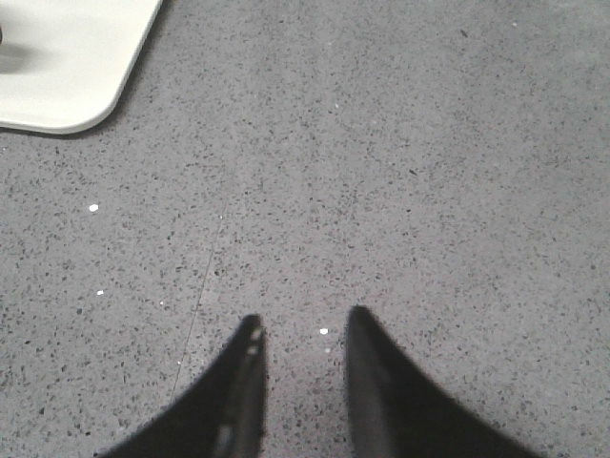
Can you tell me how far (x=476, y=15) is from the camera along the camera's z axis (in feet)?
1.437

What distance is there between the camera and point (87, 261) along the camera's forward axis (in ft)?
0.892

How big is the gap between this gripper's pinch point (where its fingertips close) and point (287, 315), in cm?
14.9

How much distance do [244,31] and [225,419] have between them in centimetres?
38.0

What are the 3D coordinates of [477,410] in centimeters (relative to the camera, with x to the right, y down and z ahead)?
(9.0, 9.9, 24.4)

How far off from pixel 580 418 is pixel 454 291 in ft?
0.290

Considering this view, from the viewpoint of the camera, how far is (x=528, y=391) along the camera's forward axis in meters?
0.252

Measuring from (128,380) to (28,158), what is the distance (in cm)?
16.6

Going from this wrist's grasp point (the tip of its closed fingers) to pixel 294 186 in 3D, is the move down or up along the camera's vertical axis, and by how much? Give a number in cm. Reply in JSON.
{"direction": "up", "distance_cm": 5.3}

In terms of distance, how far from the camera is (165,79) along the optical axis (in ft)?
1.180

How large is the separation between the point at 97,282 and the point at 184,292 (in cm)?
4.9

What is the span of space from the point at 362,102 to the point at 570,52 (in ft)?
0.678

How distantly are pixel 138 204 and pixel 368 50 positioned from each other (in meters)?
0.231

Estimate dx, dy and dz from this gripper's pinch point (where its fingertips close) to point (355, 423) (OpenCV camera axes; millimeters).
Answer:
(7, 7, -27)

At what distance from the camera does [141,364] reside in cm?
24.3

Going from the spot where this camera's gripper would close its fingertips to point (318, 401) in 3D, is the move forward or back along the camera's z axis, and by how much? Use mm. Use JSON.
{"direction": "forward", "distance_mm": 124}

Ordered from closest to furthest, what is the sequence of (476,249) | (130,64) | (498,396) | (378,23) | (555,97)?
(498,396), (476,249), (130,64), (555,97), (378,23)

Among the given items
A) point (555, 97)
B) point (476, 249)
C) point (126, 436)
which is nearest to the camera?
point (126, 436)

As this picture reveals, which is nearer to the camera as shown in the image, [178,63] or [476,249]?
[476,249]

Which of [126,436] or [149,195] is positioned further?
[149,195]

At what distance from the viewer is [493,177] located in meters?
0.331

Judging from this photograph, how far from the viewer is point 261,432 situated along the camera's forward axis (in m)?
0.084

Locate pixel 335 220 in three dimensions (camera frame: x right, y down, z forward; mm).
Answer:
(22, 2, 301)

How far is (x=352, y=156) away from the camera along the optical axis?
0.331 m

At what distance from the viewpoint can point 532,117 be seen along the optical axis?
368 mm

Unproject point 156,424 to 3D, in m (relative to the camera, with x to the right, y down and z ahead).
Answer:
(-0.021, 0.030, 0.070)
